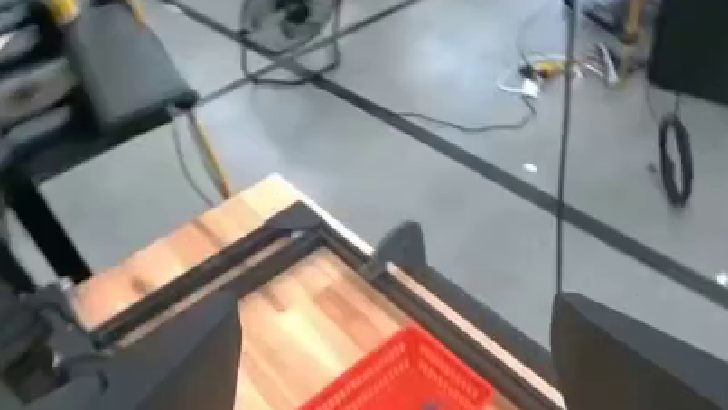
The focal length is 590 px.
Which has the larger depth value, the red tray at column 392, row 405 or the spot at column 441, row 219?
the spot at column 441, row 219
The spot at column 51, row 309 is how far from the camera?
roughly 62 cm
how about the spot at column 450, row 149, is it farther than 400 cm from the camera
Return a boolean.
false
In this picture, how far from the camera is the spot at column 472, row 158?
roughly 226 cm
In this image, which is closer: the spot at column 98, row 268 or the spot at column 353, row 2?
the spot at column 98, row 268
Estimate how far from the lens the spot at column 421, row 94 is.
roughly 267 cm
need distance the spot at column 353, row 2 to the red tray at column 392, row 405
roughly 334 cm
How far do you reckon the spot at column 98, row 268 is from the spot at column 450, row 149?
roughly 138 cm
